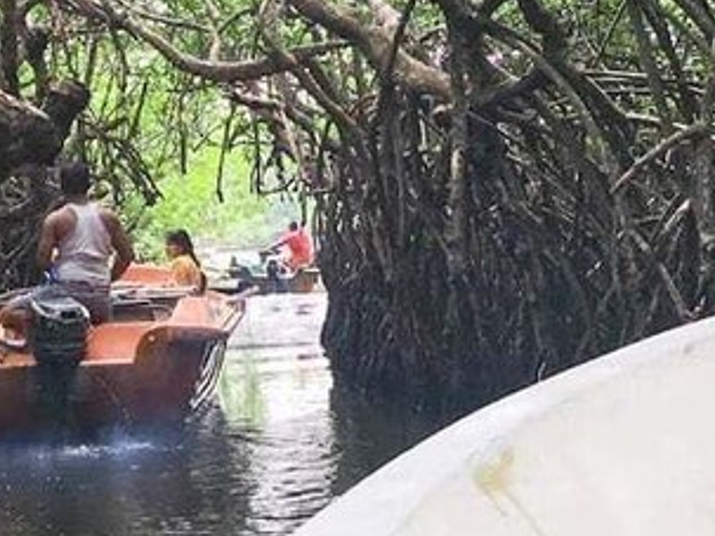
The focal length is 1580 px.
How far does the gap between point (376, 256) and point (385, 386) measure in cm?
87

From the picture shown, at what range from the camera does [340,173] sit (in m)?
11.0

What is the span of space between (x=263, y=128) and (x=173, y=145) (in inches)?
50.8

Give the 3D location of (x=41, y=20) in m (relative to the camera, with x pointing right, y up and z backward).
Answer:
(-2.04, 1.60, -10.03)

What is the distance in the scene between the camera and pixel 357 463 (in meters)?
8.12

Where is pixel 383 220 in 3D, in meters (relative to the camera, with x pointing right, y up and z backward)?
(0.14, 0.27, -8.89)

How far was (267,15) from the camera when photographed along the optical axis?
8.40 meters

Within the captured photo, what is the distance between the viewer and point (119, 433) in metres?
8.60

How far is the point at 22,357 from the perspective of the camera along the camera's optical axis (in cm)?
823

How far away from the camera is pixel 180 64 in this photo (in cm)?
796

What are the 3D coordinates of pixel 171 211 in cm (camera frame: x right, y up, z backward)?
(-274, 83, -2309)

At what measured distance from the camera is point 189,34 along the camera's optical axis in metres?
12.0

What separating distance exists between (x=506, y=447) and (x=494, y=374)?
690cm

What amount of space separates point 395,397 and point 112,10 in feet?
11.3

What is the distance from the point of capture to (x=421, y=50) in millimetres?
8806

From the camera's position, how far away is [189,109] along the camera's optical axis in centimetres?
1743
